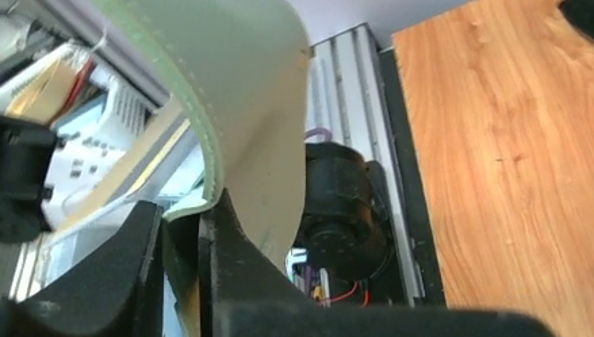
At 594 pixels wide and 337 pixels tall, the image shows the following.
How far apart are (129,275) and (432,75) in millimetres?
603

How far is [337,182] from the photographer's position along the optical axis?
0.466m

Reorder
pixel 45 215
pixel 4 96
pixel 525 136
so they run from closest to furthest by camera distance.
1. pixel 45 215
2. pixel 525 136
3. pixel 4 96

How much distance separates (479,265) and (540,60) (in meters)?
0.217

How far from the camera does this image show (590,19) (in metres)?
0.575

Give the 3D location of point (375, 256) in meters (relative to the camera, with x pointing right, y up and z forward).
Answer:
(0.065, -0.075, 0.525)

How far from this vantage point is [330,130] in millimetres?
681

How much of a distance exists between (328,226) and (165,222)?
34.8 centimetres

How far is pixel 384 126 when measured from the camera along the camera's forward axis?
2.126ft

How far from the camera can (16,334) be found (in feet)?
0.113

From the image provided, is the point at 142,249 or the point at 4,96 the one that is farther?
the point at 4,96

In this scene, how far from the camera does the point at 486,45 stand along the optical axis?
0.637 m

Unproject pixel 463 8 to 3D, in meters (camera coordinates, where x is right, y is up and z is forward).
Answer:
(0.186, 0.182, 0.680)

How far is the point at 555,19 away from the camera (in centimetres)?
61.2

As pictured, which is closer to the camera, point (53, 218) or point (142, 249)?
point (142, 249)

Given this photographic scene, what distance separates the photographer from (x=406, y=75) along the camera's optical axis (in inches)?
26.35

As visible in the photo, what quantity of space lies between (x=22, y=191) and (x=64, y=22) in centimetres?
32.7

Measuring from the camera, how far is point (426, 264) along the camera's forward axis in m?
0.556

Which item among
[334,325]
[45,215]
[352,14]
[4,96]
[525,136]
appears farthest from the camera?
[4,96]

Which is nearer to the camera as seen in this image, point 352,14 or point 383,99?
point 383,99

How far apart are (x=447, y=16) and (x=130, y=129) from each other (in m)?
0.427

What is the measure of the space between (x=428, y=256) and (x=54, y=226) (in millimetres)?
332

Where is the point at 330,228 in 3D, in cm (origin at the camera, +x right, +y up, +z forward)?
(2.4, -4.5, 45.8)
